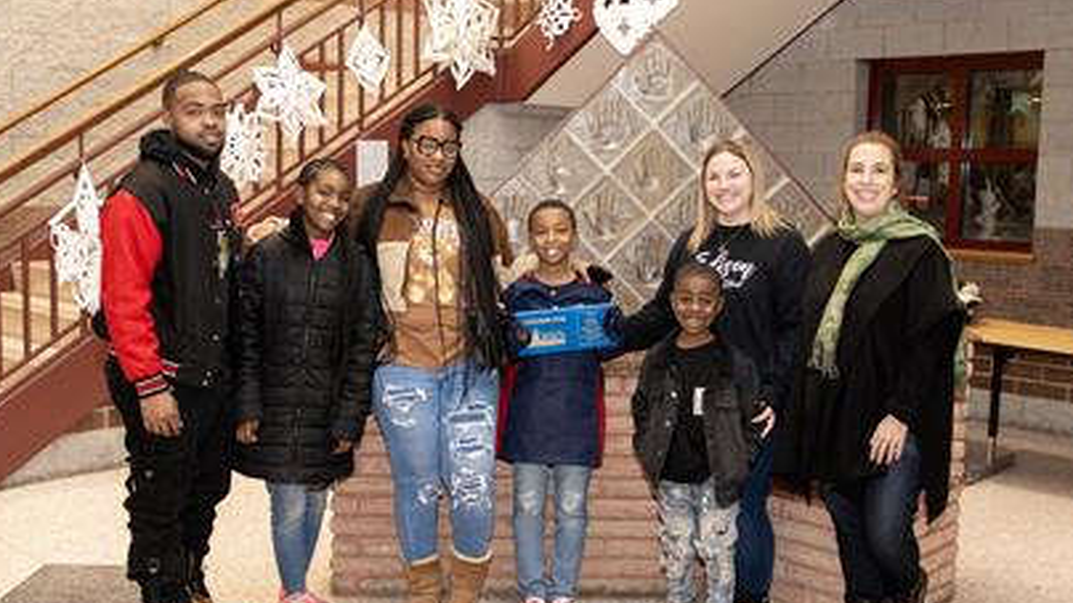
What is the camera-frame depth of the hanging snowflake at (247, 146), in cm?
578.1
